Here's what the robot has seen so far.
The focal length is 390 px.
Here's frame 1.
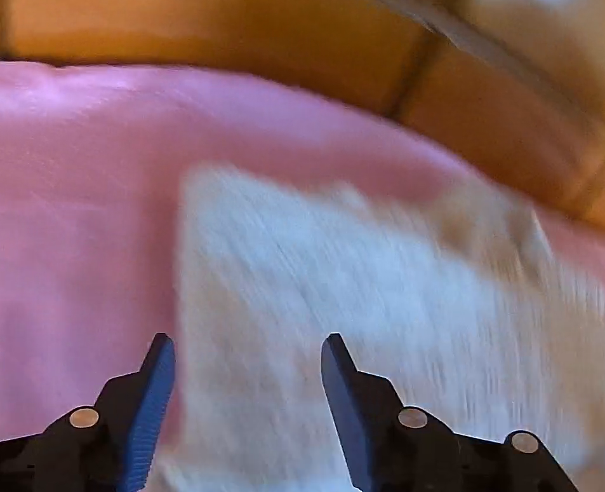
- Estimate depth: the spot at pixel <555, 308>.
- 27.8 centimeters.
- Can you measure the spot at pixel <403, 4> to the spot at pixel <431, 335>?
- 28.3 centimeters.
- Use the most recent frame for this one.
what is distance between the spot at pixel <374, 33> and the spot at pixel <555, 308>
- 28.6 centimeters.
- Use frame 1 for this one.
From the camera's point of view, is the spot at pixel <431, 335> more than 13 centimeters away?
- Yes.
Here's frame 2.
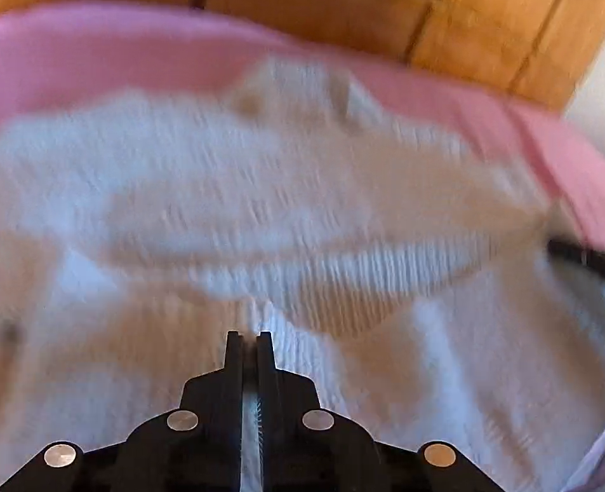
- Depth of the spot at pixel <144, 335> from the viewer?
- 13.2 centimeters.
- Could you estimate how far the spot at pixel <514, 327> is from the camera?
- 21.6 centimeters.
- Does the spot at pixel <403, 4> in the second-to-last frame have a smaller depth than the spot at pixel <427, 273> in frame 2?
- No.
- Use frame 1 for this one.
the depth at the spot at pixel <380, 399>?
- 8.8 centimeters.
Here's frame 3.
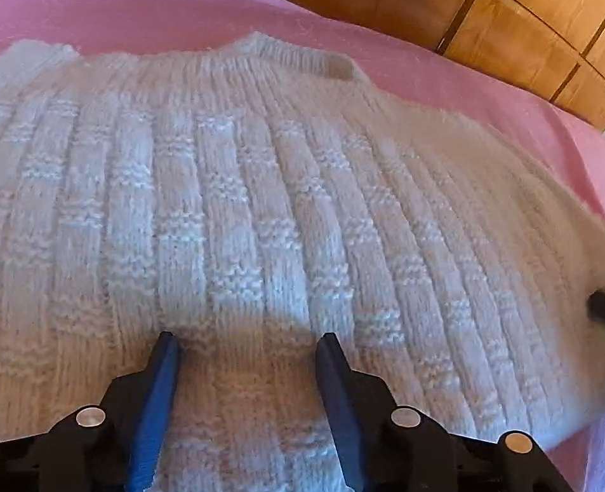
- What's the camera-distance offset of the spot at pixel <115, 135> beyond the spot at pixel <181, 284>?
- 2.5 centimeters.
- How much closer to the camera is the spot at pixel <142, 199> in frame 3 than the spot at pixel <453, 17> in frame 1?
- 17.8 centimeters.
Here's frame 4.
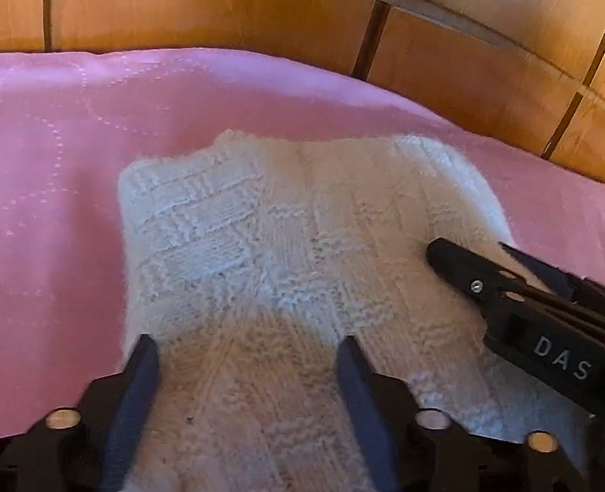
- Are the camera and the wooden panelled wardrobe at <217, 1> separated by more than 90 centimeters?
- No.
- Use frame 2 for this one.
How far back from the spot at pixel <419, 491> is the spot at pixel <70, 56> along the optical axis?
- 21.6 centimeters.
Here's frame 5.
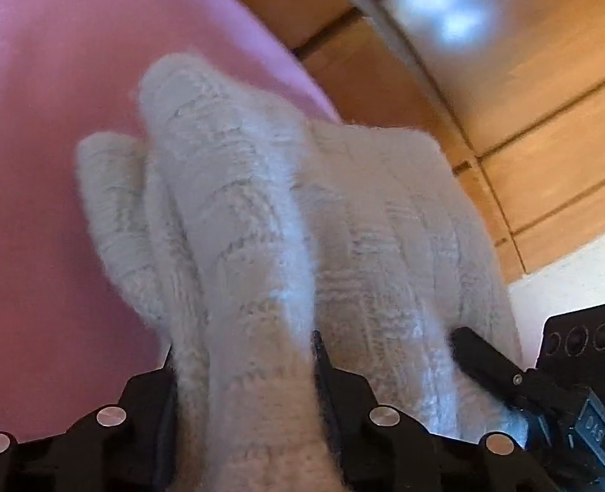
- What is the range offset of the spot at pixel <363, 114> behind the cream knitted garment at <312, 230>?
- 44.8 centimeters.
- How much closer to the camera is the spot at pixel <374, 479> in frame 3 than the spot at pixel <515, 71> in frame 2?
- 73.6 centimeters.
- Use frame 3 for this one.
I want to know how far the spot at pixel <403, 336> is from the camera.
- 13.7 centimeters.
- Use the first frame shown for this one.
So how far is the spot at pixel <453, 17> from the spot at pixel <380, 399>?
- 36.1 centimeters.
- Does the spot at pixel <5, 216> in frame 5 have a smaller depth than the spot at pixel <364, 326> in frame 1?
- Yes.
